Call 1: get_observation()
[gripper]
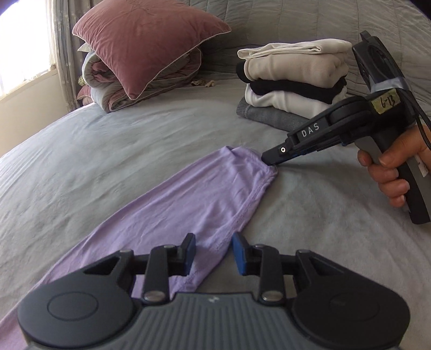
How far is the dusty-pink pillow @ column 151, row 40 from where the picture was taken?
Around 466 millimeters
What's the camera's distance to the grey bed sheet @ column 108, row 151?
Around 341 millimeters
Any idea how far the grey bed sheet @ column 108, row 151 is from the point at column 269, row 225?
Around 320 millimeters
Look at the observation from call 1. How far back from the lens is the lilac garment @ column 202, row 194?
Around 212 millimeters
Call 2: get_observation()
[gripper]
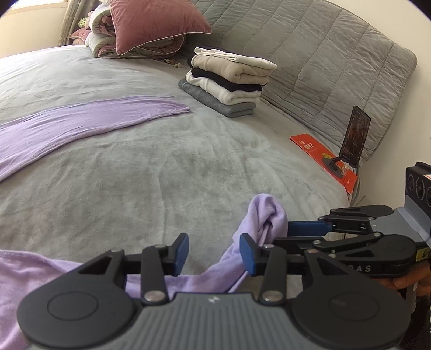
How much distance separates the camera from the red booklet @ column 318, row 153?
Around 539 millimeters
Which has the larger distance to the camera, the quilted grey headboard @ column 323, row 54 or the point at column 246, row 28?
The point at column 246, row 28
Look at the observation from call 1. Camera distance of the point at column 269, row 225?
Around 169 millimeters
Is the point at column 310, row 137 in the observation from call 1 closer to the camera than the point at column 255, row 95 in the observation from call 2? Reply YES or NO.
YES
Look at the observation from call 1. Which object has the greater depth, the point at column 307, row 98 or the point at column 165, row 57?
The point at column 165, row 57
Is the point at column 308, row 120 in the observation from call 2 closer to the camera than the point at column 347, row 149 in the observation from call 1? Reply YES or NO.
NO
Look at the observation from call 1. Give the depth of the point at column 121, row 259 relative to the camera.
Around 80 millimeters
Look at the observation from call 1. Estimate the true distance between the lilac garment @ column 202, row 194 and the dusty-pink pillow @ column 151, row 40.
Around 551 millimeters
